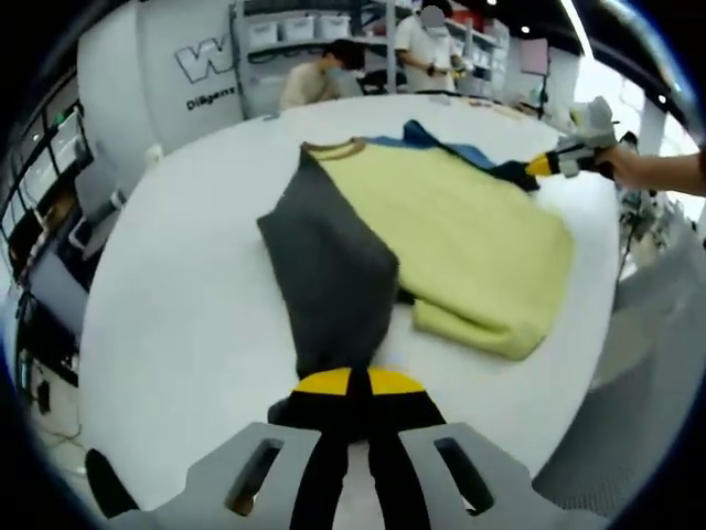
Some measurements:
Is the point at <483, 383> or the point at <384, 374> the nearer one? The point at <384, 374> is closer to the camera.
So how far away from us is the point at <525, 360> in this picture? The camera is 14.6 centimeters from the point at <525, 360>.
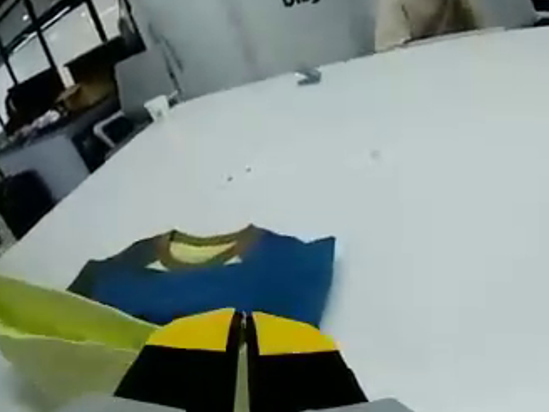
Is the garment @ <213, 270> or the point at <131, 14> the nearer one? The garment @ <213, 270> is closer to the camera.
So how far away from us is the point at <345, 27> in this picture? The camera is 236.8 centimeters from the point at <345, 27>.
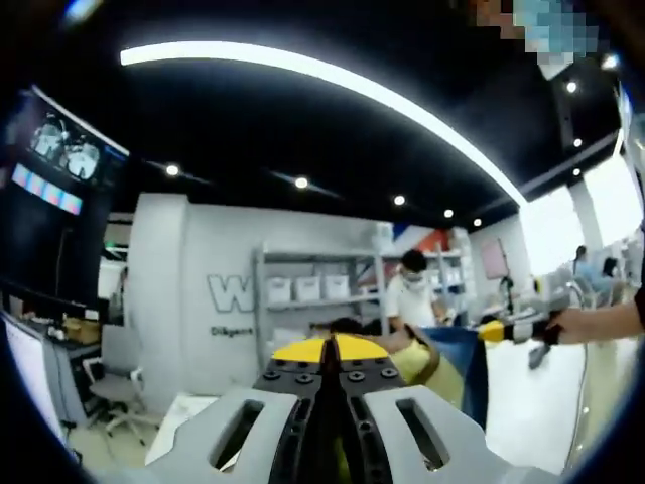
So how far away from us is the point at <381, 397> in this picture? The camera is 5.2 centimeters from the point at <381, 397>.
